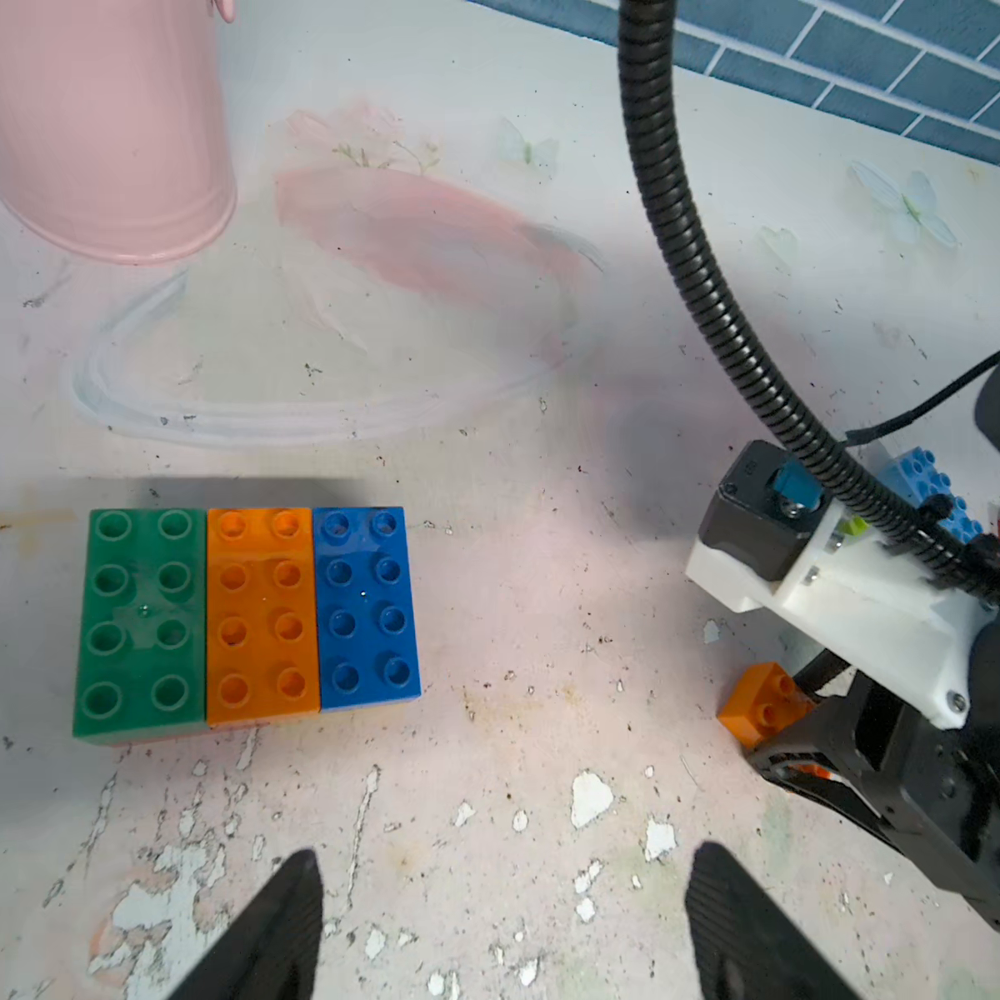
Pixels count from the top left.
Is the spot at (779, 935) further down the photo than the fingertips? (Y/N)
Y
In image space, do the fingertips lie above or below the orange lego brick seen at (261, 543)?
below
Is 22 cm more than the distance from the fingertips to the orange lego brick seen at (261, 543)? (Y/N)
Y
